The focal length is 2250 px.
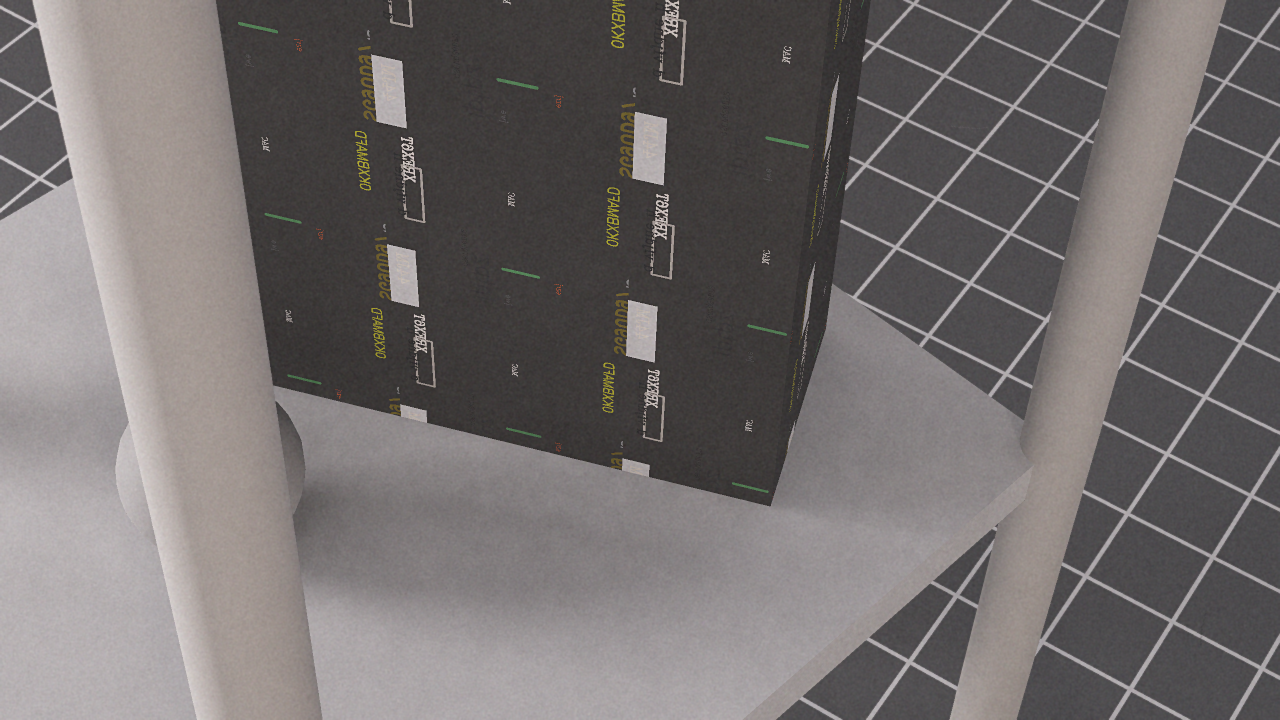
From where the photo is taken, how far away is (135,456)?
50.1 cm

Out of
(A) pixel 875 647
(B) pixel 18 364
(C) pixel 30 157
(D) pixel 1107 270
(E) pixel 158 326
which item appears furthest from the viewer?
(C) pixel 30 157

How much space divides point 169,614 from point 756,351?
14.8 cm

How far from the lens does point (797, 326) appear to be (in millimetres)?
502

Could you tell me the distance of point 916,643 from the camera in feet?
3.00

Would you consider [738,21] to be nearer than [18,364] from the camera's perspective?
Yes

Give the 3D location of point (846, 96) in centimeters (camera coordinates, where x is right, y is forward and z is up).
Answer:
(4.5, 49.1, 5.8)

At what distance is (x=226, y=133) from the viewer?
24.7cm

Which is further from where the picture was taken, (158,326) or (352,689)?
(352,689)

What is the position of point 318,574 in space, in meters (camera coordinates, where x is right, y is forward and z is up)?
(-0.075, 0.524, -0.050)

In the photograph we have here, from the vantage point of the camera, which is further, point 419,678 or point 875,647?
point 875,647

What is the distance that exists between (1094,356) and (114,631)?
0.764ft

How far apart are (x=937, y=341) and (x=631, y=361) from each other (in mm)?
526

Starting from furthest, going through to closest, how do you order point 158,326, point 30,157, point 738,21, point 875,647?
1. point 30,157
2. point 875,647
3. point 738,21
4. point 158,326

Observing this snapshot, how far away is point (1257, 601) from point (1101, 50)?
342 millimetres

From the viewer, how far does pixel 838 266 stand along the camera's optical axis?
3.448 feet

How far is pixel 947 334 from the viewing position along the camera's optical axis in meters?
1.02

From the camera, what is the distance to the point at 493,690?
0.51 meters

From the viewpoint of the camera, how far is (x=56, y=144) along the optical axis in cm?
108.9

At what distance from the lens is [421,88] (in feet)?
1.54

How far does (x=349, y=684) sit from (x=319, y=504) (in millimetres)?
52

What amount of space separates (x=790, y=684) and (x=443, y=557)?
0.09 m

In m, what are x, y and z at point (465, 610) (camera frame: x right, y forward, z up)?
(-0.040, 0.519, -0.058)
